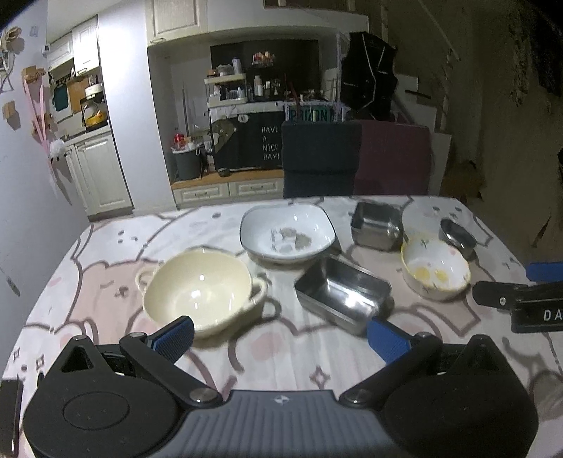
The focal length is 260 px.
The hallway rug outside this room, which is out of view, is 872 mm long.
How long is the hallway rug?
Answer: 872 mm
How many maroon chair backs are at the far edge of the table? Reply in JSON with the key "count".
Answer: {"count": 1}
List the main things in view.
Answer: Table with patterned cloth, pale and dark dishes, chairs, cabinets, black gripper
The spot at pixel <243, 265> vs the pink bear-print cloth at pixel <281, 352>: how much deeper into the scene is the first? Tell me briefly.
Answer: Estimated 74 millimeters.
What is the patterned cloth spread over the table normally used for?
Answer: Covering and protecting a table
